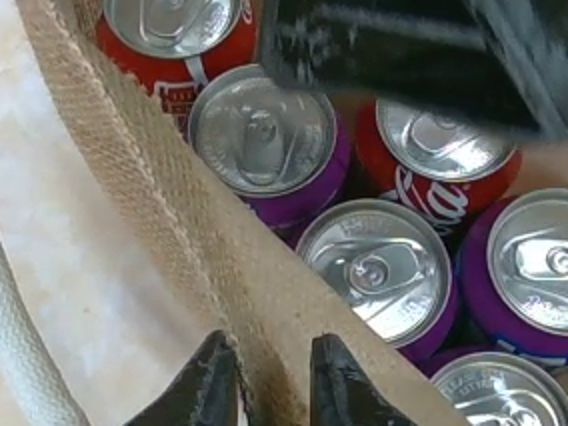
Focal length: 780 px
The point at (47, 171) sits 0.403m from the camera.
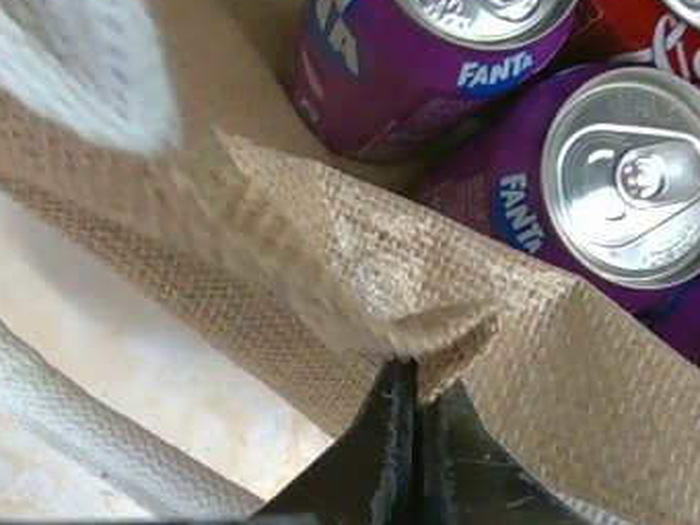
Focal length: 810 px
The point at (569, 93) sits 0.183m from the camera.
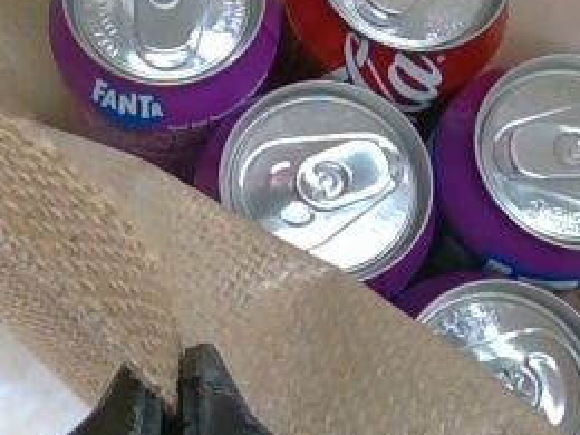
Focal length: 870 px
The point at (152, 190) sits 0.157m from the camera.
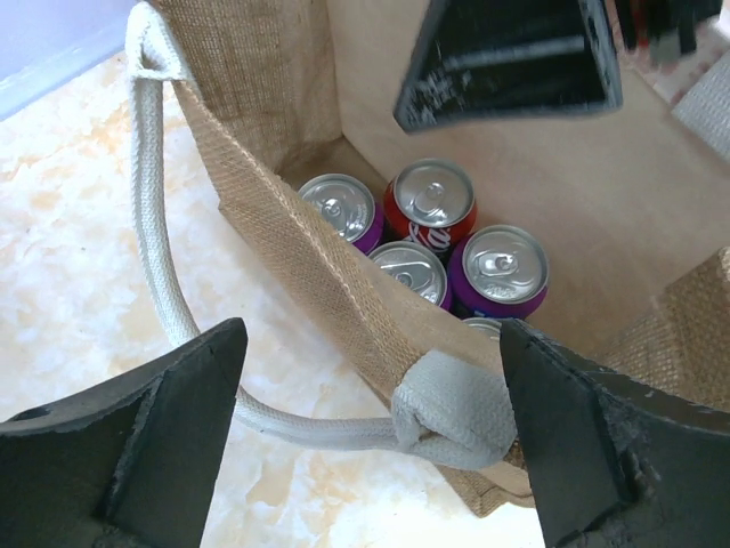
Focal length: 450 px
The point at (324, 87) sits 0.354m from the camera.
